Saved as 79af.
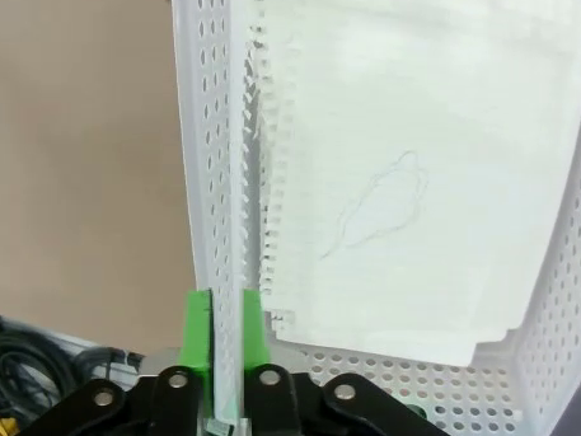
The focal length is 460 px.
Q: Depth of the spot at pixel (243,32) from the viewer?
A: about 22.2 cm
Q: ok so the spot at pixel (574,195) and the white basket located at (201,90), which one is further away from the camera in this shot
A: the spot at pixel (574,195)
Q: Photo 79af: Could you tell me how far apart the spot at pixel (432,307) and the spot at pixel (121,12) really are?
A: about 26.7 cm
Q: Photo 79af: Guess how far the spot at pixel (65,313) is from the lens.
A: about 36.4 cm
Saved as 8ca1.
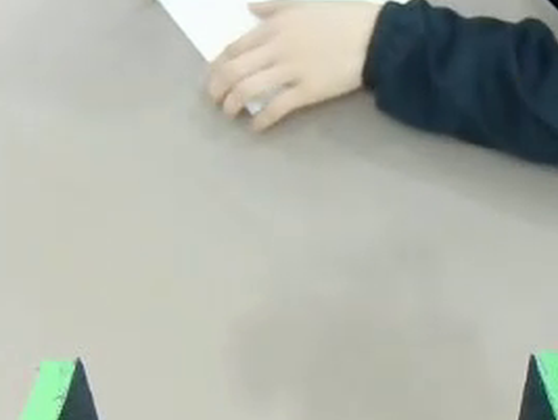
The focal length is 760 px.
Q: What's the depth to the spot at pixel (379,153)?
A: about 57.3 cm
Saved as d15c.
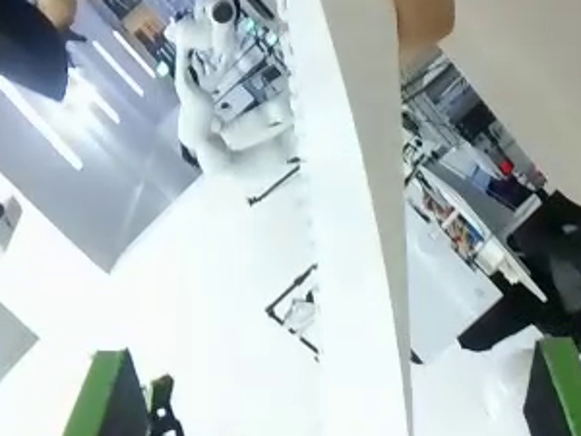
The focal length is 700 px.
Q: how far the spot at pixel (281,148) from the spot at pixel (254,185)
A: about 15.7 cm
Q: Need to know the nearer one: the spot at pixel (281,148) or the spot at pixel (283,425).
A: the spot at pixel (281,148)
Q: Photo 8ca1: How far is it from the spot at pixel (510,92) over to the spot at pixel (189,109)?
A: about 25.1 cm
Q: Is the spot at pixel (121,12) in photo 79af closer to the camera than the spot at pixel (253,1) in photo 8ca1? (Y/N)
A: Y
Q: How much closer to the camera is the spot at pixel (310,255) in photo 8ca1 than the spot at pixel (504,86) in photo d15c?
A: 11.6 cm
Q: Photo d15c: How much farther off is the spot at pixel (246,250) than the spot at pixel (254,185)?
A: about 84.4 cm
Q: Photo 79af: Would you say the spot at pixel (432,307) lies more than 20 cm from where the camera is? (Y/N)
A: Y
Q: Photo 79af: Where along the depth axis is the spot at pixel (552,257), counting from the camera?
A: about 25.5 cm
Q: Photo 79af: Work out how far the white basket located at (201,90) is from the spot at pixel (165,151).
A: about 9.8 cm
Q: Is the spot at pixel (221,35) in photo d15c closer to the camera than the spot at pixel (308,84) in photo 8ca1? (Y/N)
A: N
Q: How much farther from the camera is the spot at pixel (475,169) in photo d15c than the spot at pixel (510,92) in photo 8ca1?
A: 236.7 cm
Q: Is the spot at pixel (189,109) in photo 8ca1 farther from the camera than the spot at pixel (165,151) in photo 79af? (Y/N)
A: Y
